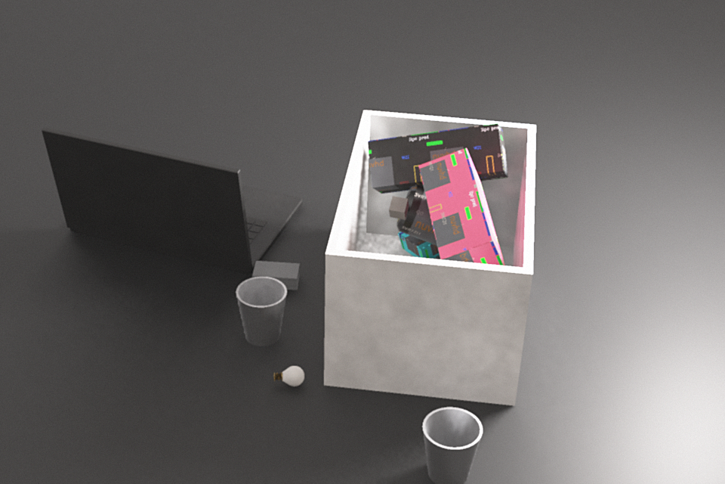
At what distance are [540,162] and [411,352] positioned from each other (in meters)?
0.67

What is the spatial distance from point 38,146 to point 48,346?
56.5 centimetres

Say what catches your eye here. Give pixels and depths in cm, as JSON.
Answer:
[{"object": "block", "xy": [399, 207], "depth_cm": 168.7}]

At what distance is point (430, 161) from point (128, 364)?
0.51m

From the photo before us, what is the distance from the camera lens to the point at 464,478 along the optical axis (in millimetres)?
1484

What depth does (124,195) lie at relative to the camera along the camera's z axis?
181.2 cm

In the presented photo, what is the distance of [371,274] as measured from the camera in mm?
1518

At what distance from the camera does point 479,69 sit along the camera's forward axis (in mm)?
2427

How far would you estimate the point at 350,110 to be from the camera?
2274mm

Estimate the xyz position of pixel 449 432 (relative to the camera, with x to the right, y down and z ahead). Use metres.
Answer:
(0.110, 0.239, 1.507)

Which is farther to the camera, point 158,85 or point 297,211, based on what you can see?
point 158,85

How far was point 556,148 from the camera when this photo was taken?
2.18m

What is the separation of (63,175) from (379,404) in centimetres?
61.8

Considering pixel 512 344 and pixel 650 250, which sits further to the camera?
pixel 650 250

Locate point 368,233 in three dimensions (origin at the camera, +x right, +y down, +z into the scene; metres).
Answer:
(0.009, -0.014, 1.933)

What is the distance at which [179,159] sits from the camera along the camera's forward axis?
1720mm

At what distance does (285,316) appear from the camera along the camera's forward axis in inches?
69.13
